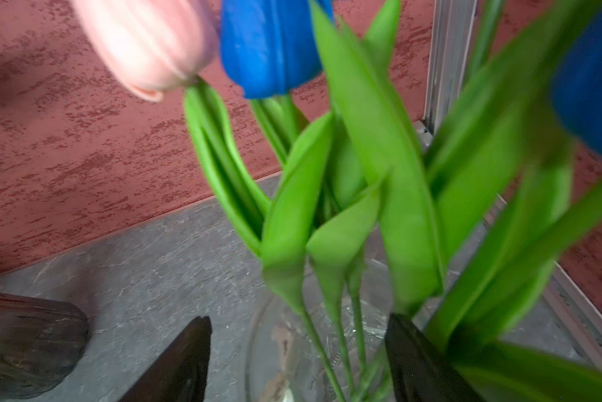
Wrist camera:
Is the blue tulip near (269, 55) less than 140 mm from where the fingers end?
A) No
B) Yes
B)
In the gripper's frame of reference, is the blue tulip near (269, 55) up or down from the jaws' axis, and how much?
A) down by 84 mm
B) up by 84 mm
B)
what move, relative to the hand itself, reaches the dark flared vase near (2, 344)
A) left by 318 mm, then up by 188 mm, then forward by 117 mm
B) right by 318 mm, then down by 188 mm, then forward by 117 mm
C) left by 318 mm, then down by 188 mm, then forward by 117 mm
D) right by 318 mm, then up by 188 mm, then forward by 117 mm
C)
